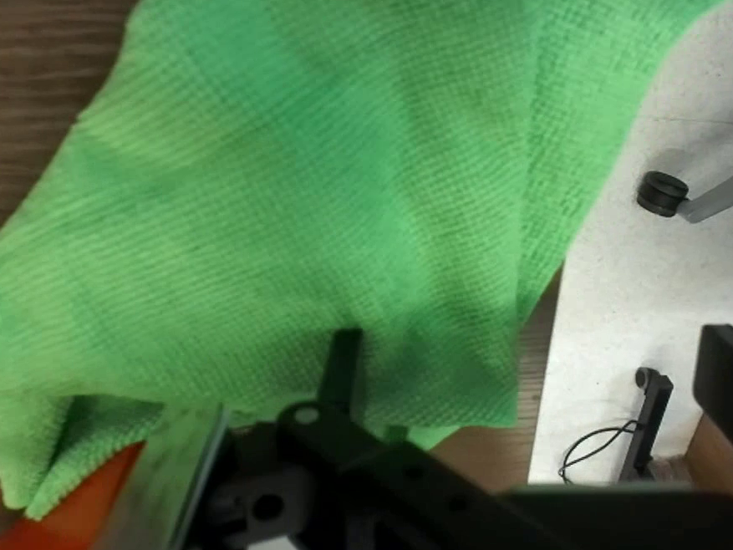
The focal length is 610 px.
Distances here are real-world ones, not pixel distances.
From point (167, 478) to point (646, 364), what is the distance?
50.26 inches

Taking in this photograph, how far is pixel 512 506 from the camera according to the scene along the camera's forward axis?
8.2cm

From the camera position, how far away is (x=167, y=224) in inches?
5.74

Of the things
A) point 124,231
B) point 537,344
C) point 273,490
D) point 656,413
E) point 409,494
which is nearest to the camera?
point 409,494

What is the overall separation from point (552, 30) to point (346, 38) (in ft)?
0.161

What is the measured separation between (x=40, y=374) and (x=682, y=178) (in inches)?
40.68

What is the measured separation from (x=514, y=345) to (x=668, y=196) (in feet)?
2.951

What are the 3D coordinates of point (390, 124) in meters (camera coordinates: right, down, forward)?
(0.006, -0.036, 0.147)

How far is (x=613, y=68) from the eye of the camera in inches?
5.86

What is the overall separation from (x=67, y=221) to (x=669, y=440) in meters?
1.457

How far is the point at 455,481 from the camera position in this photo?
0.288 feet

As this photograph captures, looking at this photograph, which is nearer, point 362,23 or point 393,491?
point 393,491

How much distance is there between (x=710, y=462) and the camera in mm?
1274

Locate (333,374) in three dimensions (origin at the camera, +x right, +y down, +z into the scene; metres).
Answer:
(-0.007, 0.021, 0.134)

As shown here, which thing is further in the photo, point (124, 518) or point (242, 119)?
point (242, 119)

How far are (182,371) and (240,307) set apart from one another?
0.023 metres

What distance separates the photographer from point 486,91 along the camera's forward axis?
0.143m

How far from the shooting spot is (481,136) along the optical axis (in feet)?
0.482

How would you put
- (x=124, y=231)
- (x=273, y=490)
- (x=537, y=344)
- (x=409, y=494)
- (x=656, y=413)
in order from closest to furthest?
1. (x=409, y=494)
2. (x=273, y=490)
3. (x=124, y=231)
4. (x=537, y=344)
5. (x=656, y=413)

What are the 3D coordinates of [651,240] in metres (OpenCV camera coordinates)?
(0.505, -0.062, 1.042)

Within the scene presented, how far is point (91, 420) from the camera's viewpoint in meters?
0.177

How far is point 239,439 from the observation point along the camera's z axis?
0.389 feet

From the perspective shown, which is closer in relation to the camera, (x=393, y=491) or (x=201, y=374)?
(x=393, y=491)
